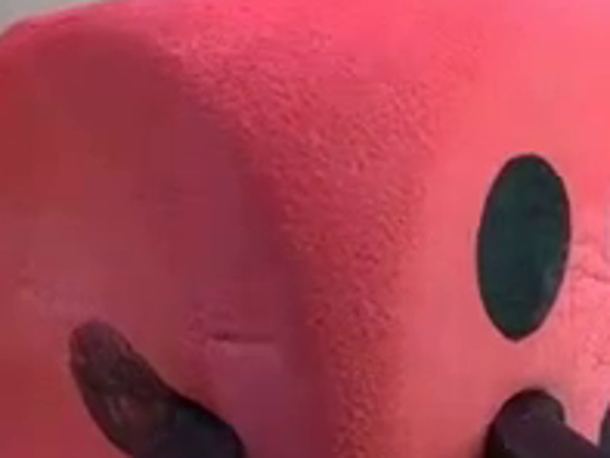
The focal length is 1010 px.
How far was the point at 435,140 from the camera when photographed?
0.298ft

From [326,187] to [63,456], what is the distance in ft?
0.164

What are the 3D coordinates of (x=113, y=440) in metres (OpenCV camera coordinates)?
(-0.021, 0.023, 0.107)

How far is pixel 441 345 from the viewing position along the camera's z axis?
0.300 ft

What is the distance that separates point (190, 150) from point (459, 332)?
30 millimetres

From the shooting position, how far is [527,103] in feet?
0.327

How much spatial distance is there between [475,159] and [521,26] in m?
0.015

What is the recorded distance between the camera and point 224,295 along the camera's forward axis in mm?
92

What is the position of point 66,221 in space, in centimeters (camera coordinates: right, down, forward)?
(-2.5, -0.1, 10.5)

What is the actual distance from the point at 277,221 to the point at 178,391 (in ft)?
0.072

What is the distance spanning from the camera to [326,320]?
8.7 cm

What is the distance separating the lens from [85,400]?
0.109 m

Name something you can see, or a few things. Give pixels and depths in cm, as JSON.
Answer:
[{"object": "red die", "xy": [329, 413], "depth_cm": 8.8}]

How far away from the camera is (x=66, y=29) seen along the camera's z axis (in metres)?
0.102

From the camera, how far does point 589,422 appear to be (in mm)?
108
